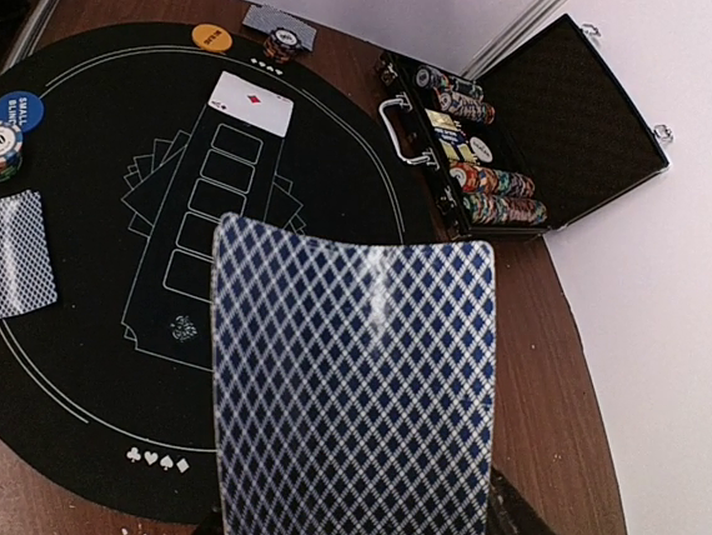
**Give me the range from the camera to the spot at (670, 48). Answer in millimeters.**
447 mm.

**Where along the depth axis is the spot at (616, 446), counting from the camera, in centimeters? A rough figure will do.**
50 cm.

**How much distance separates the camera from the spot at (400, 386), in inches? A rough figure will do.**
3 in.

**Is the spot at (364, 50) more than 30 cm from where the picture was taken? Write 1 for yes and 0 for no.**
1

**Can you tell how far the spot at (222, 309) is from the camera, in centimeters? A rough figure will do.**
7 cm.

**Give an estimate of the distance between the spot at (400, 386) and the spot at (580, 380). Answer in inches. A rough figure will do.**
22 in.

